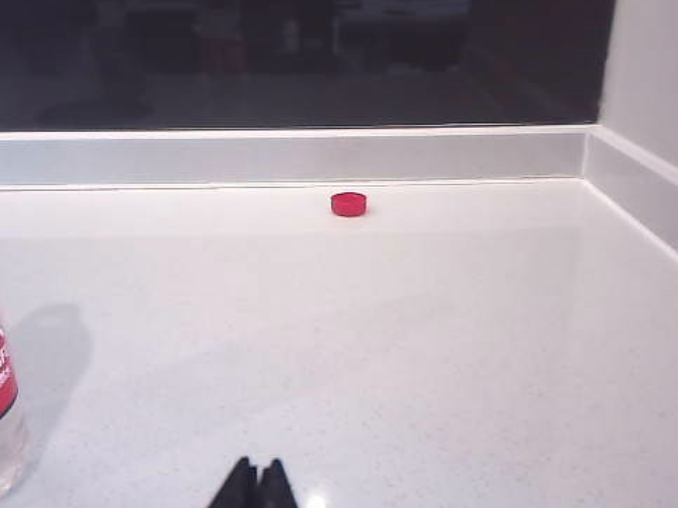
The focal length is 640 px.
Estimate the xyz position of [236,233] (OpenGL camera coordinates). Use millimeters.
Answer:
(-85, 17, -524)

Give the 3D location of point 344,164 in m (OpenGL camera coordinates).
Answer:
(0.005, 0.088, -0.625)

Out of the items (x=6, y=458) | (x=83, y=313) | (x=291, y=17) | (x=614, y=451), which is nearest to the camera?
(x=6, y=458)

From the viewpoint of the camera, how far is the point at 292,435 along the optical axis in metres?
0.299

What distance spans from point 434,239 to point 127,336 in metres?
0.251

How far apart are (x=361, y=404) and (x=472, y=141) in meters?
0.369

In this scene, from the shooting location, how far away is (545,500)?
26.4cm

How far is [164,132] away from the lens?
617 millimetres

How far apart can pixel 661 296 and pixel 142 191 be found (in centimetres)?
46.0

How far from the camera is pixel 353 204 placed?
1.830ft

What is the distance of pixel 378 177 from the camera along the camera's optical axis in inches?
24.85

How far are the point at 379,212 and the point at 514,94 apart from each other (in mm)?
183

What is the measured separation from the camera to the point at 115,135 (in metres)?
0.611

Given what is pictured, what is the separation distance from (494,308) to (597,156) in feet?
0.887

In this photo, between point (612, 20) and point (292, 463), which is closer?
point (292, 463)

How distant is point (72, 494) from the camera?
0.265 meters

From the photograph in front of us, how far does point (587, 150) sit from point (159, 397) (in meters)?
0.475

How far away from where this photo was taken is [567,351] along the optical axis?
36.3 centimetres

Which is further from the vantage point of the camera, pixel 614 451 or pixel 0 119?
pixel 0 119

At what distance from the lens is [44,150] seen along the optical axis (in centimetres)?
61.3

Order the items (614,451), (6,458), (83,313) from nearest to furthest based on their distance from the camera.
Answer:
(6,458)
(614,451)
(83,313)

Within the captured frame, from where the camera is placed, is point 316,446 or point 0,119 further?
point 0,119

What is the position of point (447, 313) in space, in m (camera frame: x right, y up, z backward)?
(0.068, -0.037, -0.403)
